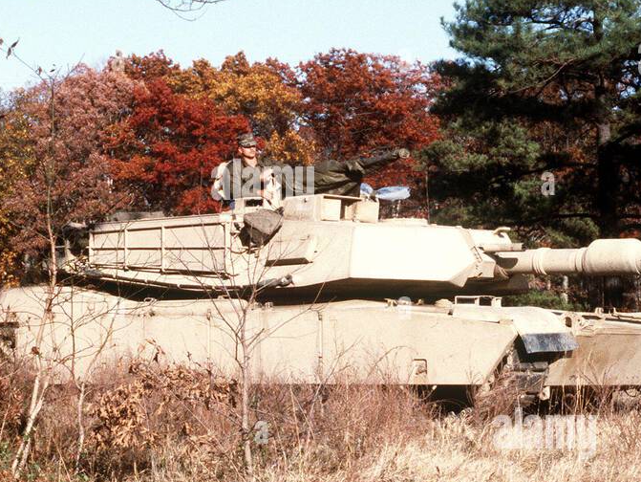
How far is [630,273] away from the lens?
10770mm

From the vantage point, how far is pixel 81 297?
39.6 feet

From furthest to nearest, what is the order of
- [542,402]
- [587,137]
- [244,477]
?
[587,137], [542,402], [244,477]

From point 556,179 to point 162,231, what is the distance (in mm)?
11121

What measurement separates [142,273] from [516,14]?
10700 millimetres

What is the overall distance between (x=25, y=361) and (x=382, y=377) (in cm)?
308

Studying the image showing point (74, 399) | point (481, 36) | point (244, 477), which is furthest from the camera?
point (481, 36)

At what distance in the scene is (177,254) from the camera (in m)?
11.6

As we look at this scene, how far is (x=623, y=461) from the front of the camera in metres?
7.55

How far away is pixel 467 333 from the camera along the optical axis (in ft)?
31.6

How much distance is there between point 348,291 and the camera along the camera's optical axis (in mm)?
10957

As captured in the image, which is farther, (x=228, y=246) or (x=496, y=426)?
(x=228, y=246)

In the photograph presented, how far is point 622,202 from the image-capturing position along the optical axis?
20.9m

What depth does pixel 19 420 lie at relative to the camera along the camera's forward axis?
797 cm

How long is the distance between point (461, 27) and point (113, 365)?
39.1 feet

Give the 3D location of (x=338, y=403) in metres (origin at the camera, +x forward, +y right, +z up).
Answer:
(8.76, 0.14, -1.29)

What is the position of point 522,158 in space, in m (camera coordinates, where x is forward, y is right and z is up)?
(20.49, 3.71, 1.53)

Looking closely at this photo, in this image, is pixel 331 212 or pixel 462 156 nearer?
pixel 331 212

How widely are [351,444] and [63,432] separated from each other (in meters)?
2.11

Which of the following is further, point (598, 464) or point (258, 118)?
point (258, 118)

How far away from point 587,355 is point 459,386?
4.33 feet

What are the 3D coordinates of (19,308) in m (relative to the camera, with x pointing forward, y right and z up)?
(11.98, -3.32, -0.74)

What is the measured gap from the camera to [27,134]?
24.9 metres
